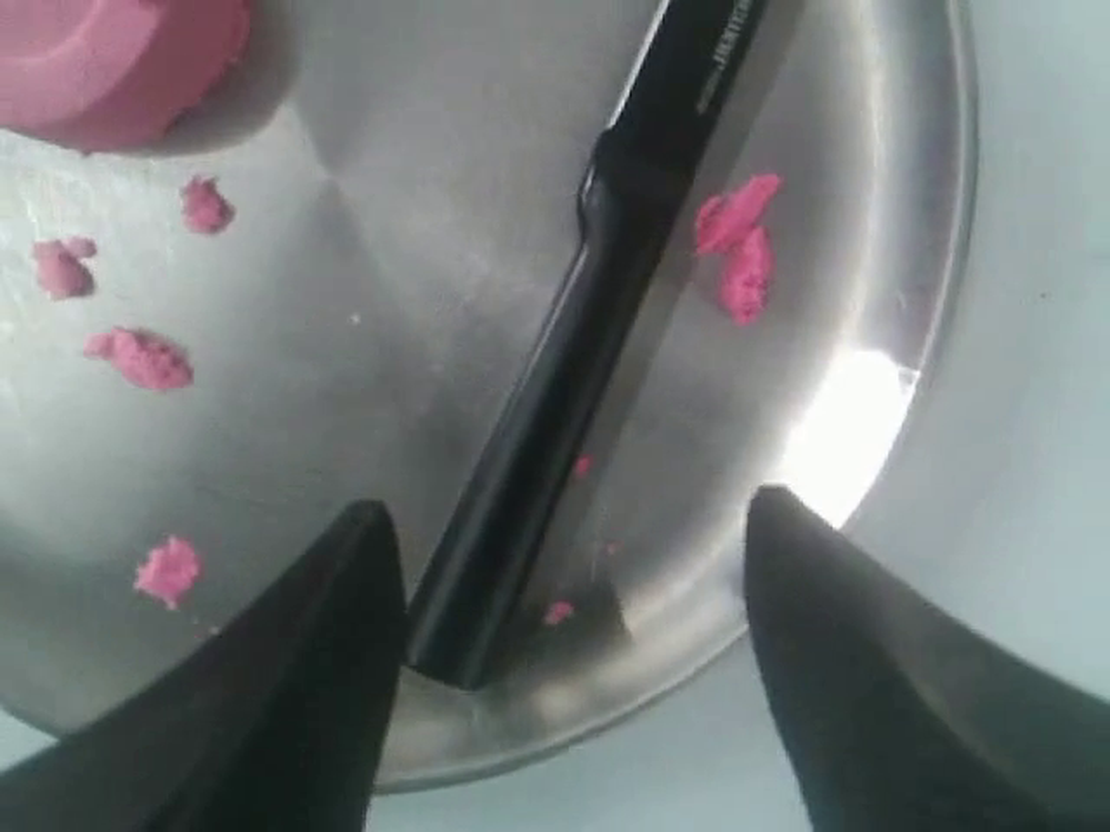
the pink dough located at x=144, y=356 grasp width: 11 millimeters
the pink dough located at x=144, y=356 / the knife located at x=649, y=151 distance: 112 millimeters
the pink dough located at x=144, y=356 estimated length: 21 millimeters
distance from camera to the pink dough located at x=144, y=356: 180 millimeters
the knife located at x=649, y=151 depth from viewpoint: 172 millimeters
